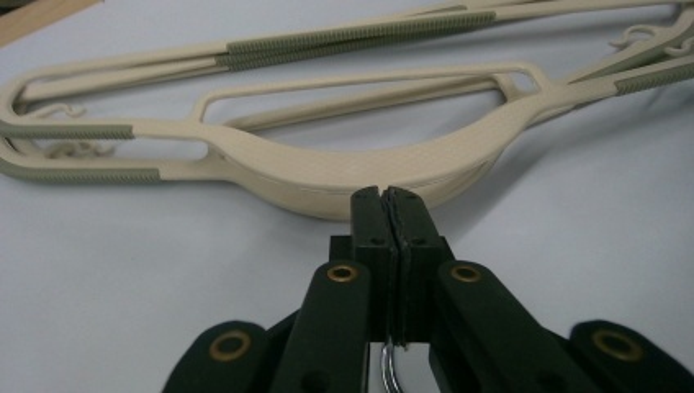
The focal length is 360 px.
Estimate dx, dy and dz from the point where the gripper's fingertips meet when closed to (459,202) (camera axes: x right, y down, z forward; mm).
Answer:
(39, -5, 42)

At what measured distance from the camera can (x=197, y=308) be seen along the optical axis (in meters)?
0.142

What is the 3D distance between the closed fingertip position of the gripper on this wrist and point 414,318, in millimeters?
40

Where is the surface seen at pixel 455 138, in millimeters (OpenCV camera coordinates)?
(37, -20, 120)

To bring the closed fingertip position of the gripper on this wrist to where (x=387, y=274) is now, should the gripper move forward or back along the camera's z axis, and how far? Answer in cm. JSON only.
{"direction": "back", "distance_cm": 3.5}

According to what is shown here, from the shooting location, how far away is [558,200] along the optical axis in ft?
0.499

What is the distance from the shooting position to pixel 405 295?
0.078 metres

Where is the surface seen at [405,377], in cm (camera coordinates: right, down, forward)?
(2.0, 6.3, 12.3)

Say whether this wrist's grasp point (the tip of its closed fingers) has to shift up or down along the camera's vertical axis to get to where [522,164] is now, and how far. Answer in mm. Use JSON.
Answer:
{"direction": "up", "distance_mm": 22}

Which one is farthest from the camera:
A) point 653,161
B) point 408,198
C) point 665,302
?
point 653,161

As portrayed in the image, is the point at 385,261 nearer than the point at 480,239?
Yes

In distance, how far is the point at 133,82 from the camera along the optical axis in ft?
0.691

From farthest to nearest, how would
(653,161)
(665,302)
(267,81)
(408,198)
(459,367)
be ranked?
(267,81) → (653,161) → (665,302) → (408,198) → (459,367)

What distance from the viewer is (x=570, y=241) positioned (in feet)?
0.469

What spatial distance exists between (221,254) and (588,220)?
155 mm

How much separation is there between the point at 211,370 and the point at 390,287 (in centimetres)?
4.1

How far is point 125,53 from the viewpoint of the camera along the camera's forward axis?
228 millimetres

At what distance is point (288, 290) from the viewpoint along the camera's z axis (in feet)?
0.469

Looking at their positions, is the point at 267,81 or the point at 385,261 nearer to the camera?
the point at 385,261

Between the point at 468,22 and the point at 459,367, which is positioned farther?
the point at 468,22

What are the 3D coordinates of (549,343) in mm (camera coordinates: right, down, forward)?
(31, 23, 55)

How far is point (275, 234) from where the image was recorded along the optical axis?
15.6cm

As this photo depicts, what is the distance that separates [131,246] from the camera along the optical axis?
0.159 metres

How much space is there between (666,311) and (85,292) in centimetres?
22.7

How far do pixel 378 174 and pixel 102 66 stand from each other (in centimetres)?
21.5

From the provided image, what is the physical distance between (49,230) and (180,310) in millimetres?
83
